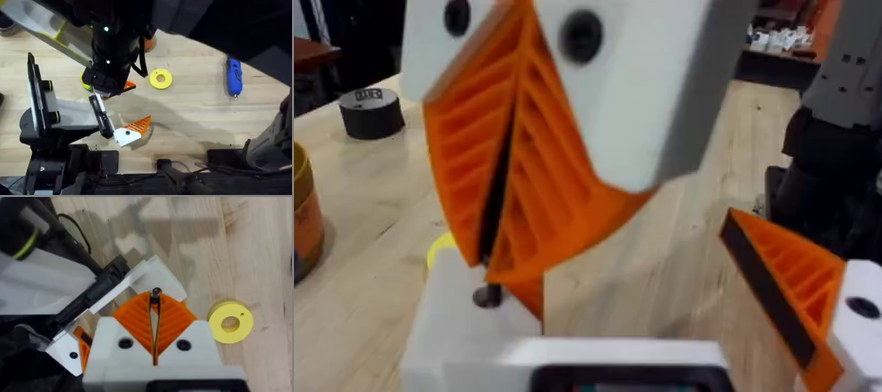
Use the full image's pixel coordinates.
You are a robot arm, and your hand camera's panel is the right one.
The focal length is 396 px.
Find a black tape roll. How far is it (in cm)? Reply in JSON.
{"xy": [371, 112], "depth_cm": 57.1}
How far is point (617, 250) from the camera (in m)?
0.41
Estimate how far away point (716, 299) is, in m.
0.37
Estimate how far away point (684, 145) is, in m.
0.09
